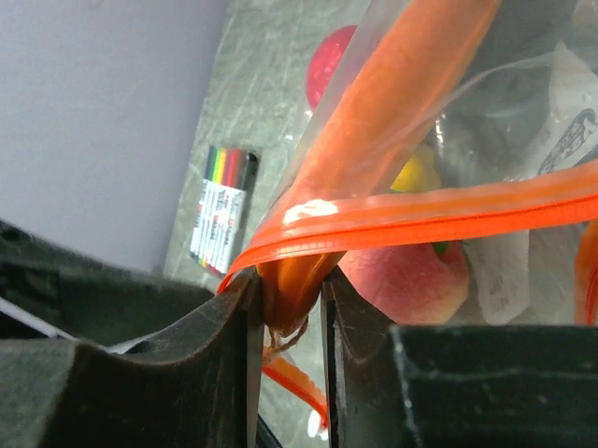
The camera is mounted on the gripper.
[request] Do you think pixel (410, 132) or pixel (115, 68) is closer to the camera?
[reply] pixel (410, 132)
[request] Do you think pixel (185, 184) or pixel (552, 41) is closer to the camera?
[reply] pixel (552, 41)
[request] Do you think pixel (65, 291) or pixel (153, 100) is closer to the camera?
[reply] pixel (65, 291)
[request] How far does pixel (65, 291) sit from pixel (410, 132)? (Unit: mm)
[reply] ~136 millimeters
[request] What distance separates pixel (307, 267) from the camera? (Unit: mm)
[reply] ~117 millimeters
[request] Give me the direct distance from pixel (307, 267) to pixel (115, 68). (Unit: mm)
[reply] ~505 millimeters
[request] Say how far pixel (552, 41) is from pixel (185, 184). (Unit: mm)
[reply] ~483 millimeters
